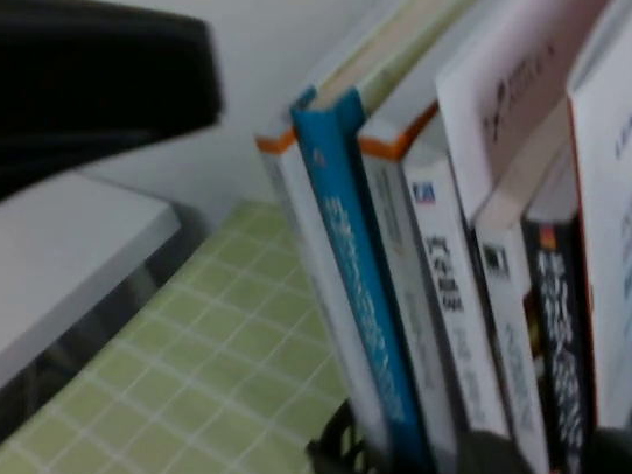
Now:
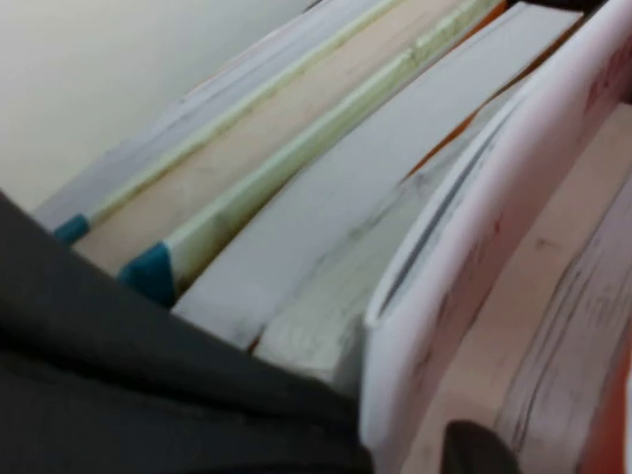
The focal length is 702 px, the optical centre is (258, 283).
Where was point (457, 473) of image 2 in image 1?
on the gripper
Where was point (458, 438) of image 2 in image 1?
on the gripper
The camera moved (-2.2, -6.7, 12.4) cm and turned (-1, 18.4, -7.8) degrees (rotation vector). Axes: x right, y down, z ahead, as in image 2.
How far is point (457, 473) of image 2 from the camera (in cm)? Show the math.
Same point in image 1: it moves with the camera, so can't triangulate
Depth ≈ 10.0 cm
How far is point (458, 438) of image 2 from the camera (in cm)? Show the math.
Same point in image 1: it moves with the camera, so can't triangulate
Depth ≈ 10.8 cm
